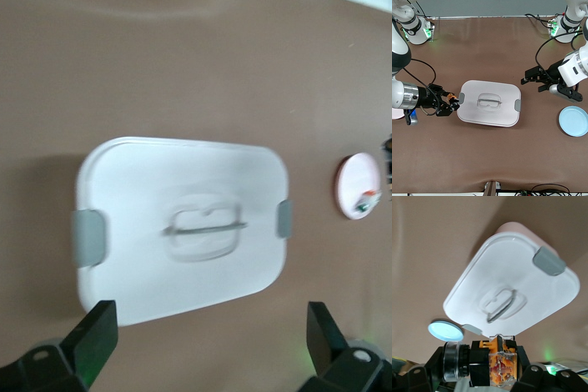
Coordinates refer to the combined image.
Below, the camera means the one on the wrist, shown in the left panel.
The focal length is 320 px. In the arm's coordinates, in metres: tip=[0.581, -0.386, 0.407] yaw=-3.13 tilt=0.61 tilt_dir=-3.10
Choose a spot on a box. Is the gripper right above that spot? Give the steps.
Box: at (146, 185)
Spot straight below the gripper: (98, 241)
Error right in the image ~ 0.062 m
Error up in the image ~ 0.062 m
Image right, in the arm's axes = (cos(yaw), sin(yaw)) = (cos(-3.13), sin(-3.13)) = (-1.000, -0.012)
Image up, in the arm's axes = (-sin(yaw), cos(yaw)) = (0.012, -1.000)
Move = error right * image right + error up * image up = 0.062 * (-1.000, -0.012) + 0.062 * (0.012, -1.000) = (-0.061, -0.063) m
Goal = tip + move = (0.581, -0.386) + (-0.061, -0.063) = (0.520, -0.449) m
Distance to move = sqrt((-0.061)**2 + (-0.063)**2) = 0.088 m
Lined up (within 0.02 m)? 0.088 >= 0.02, so no
